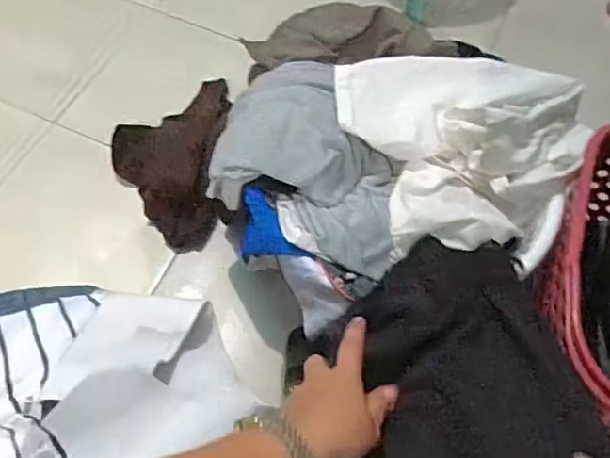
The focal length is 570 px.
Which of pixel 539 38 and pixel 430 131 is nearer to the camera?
pixel 430 131

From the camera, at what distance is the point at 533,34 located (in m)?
1.364

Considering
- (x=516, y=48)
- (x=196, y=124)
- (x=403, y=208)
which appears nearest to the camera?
(x=403, y=208)

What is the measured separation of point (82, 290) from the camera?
0.502 m

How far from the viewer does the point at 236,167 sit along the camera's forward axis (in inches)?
30.06

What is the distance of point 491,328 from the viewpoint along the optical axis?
0.465 meters

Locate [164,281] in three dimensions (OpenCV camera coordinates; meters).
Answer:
(-0.265, 0.098, 1.067)

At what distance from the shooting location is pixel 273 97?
2.590 ft

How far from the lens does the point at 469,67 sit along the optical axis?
804mm

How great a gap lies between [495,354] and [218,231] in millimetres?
718

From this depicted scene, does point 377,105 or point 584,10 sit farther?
point 584,10

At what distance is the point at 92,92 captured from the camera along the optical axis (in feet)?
4.260

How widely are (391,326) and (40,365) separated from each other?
11.04 inches

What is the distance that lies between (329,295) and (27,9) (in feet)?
4.386

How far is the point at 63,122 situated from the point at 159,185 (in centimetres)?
32.8

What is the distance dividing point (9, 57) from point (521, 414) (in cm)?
163.0

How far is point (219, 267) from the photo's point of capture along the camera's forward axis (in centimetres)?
107.5

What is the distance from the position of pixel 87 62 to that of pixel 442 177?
4.243 ft

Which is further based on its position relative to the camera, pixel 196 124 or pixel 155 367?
pixel 196 124

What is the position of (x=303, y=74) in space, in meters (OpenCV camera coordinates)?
(-0.002, -0.218, 0.803)

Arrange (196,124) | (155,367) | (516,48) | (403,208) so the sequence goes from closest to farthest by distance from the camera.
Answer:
(155,367), (403,208), (196,124), (516,48)

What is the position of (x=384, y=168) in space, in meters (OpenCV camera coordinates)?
(0.117, -0.089, 0.834)

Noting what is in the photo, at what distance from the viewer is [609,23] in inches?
53.73
